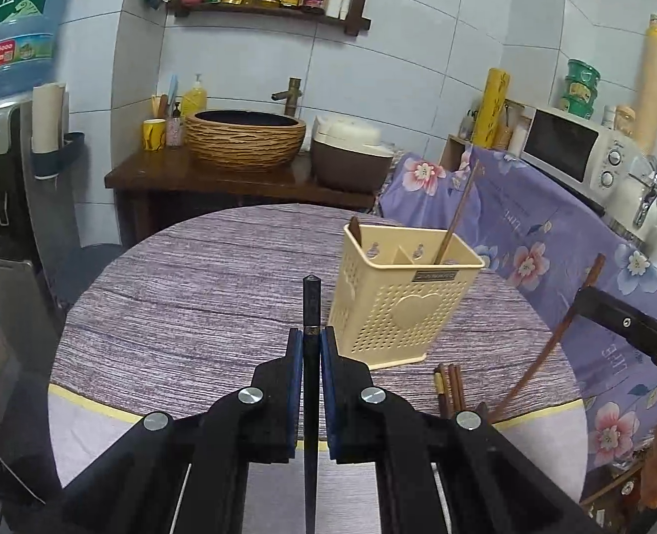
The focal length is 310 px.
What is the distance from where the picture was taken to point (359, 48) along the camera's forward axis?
0.99 metres

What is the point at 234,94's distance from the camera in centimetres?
100.6

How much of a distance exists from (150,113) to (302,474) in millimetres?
1194

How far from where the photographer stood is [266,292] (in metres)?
0.42

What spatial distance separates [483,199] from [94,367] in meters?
1.21

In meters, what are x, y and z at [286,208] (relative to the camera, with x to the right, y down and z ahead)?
(-0.092, -0.128, 0.661)

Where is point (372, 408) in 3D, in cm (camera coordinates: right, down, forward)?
(1.2, 3.7, 7.4)

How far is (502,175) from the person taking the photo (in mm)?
956

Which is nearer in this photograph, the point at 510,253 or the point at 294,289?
the point at 294,289

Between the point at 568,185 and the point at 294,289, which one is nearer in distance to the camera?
the point at 294,289

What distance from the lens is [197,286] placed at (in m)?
0.40

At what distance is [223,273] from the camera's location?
434 millimetres

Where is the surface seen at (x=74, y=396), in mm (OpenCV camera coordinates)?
(-256, 136, 212)

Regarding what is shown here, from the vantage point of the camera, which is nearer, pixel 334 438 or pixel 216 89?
pixel 334 438

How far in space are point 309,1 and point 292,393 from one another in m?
1.16

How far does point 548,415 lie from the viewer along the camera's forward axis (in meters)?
0.31

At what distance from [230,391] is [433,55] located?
1388 millimetres

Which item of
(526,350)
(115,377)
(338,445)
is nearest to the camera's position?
(338,445)

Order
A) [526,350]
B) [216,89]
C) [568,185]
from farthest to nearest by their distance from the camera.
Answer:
[216,89]
[568,185]
[526,350]

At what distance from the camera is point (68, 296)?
604 millimetres

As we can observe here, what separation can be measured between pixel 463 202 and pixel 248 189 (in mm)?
593

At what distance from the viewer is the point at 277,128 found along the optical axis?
0.76 m

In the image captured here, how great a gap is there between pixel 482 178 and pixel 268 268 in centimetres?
96.4
